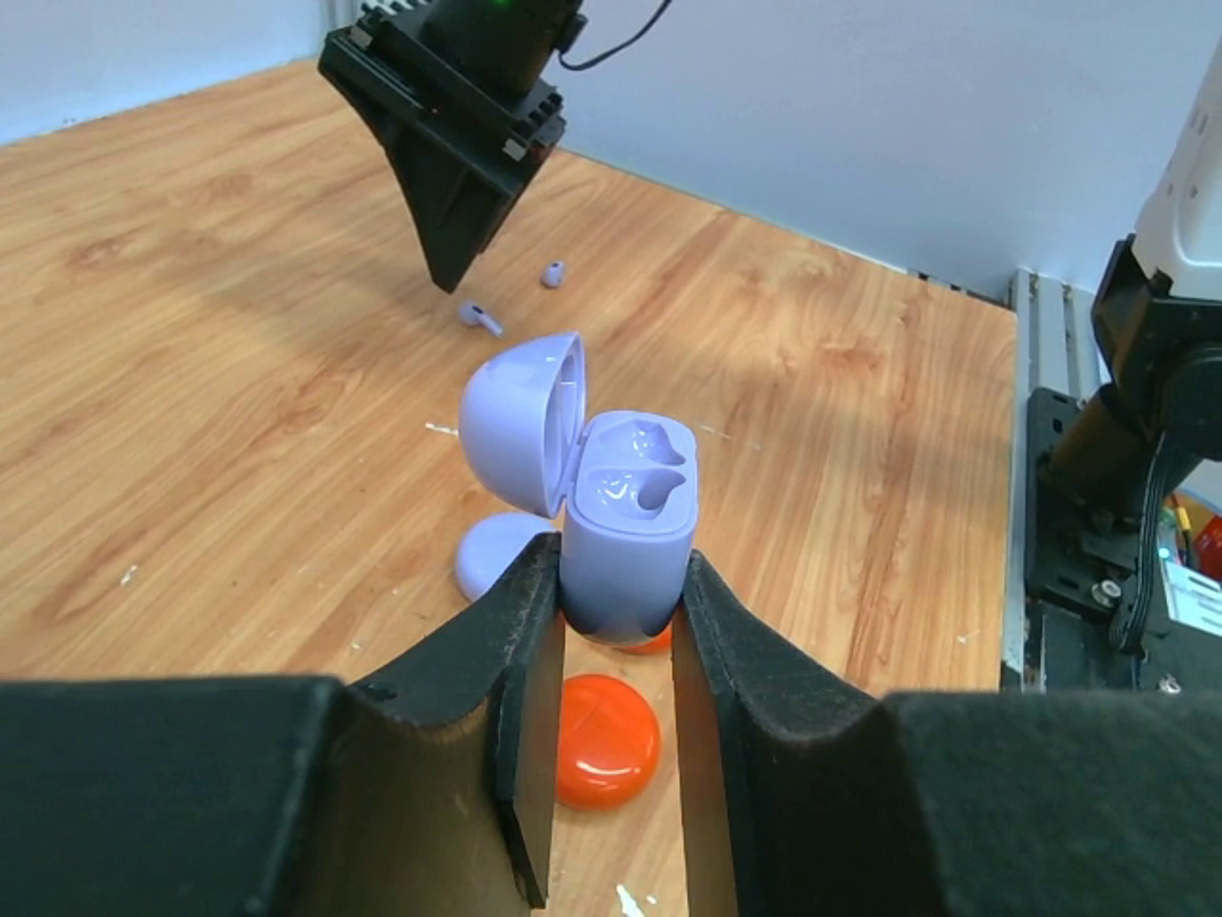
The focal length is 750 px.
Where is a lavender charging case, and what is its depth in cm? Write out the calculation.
Location: (621, 469)
Endpoints: (515, 346), (677, 601)
Size in the image = sqrt((677 - 515)^2 + (601 - 346)^2) = 302 px
Actual size ≈ 4.7 cm
Depth = focal length * actual size / size in the image = 750 * 4.7 / 302 = 11.7 cm
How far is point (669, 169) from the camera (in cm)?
75.4
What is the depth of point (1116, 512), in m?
0.412
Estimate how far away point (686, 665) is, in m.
0.107
